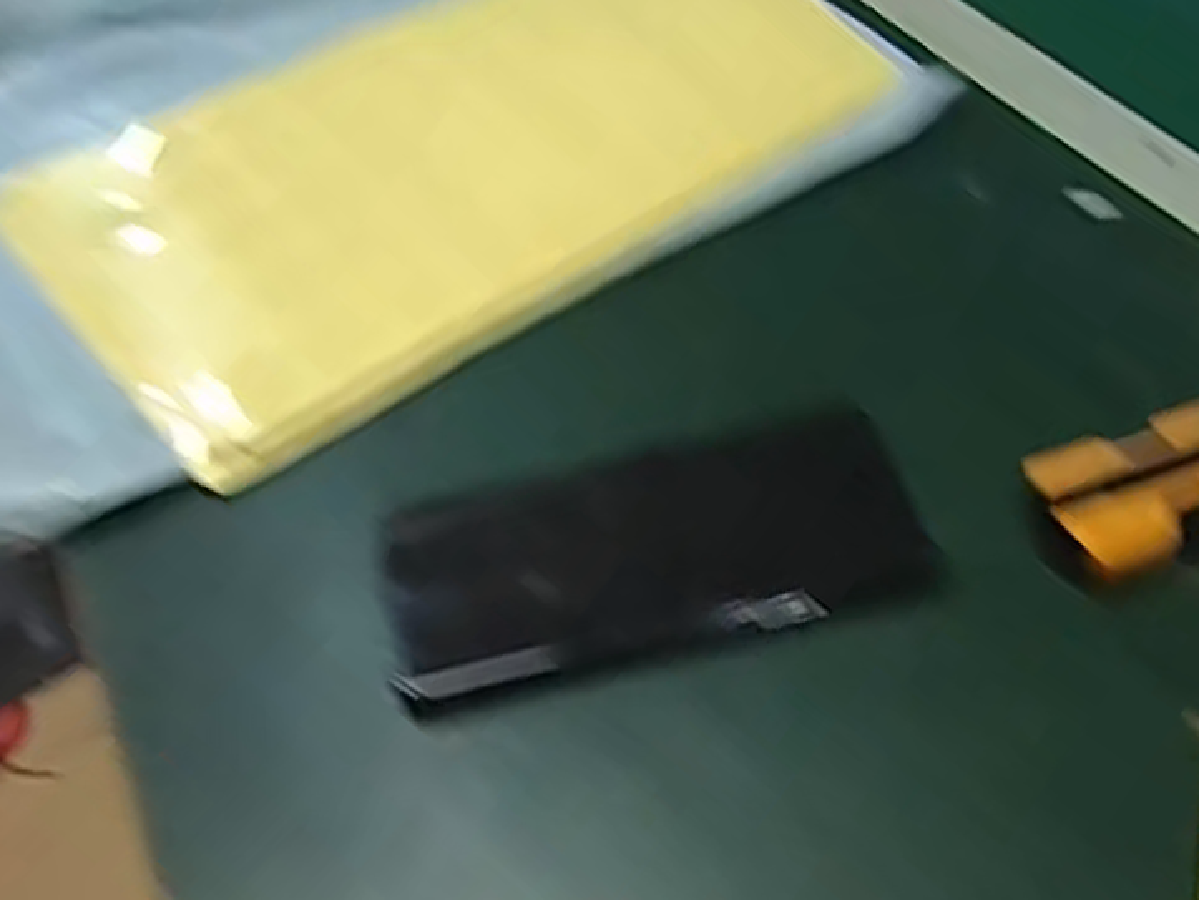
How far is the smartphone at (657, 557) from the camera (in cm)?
36.8
